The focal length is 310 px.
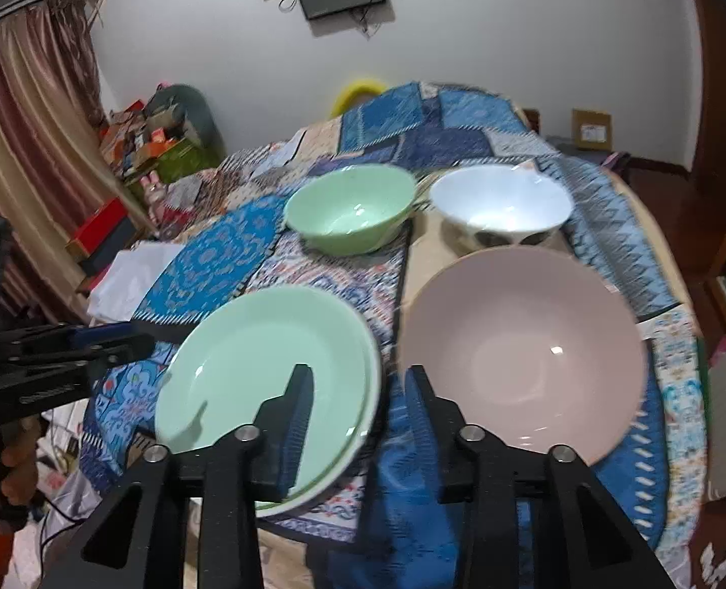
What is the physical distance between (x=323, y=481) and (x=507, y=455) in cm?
12.8

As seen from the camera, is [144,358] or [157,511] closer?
[157,511]

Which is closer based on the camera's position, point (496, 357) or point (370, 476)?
point (370, 476)

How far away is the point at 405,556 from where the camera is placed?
13.1 centimetres

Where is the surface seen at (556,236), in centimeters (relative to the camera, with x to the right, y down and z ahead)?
(19.7, -6.0, 27.0)

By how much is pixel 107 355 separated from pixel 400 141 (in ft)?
2.273

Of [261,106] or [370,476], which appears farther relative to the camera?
[261,106]

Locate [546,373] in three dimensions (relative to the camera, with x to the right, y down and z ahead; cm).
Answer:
(12.9, 5.5, 18.6)

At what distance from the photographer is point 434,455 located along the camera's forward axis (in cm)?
6.9

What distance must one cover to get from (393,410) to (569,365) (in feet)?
0.426

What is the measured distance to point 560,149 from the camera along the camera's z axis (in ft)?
3.708

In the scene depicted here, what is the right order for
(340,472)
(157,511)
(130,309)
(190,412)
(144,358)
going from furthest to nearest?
(130,309)
(190,412)
(144,358)
(340,472)
(157,511)

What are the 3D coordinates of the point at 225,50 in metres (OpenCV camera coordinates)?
(-0.742, -1.348, 1.186)

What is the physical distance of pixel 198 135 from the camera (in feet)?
4.651

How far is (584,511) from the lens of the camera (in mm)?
43

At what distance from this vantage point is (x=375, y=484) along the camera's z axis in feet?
0.530

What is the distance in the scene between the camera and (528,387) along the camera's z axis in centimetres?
18.5

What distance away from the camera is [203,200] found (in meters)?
1.019

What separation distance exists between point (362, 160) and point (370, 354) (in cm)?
57.5

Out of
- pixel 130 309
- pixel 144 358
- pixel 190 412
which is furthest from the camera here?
pixel 130 309

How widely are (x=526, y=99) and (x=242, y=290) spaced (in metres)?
1.649

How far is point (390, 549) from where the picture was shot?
13.3 cm

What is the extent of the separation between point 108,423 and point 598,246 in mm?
555
